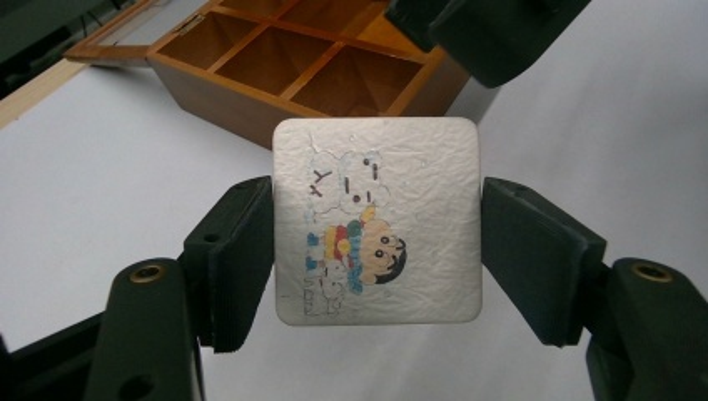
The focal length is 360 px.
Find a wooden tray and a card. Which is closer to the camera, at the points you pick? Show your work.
Wooden tray: at (264, 62), depth ≈ 25.9 cm
Card: at (376, 176), depth ≈ 9.2 cm
Depths: 9.2 < 25.9
Closer: card
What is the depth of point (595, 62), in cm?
25.8
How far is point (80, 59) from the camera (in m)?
0.340
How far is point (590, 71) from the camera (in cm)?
25.4
